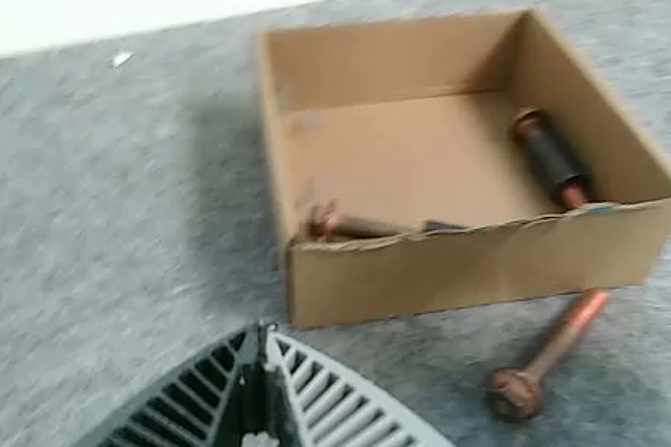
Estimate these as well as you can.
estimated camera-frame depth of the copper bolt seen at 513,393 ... 9.2 inches
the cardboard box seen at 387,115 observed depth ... 14.8 inches
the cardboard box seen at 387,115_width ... 6.1 inches
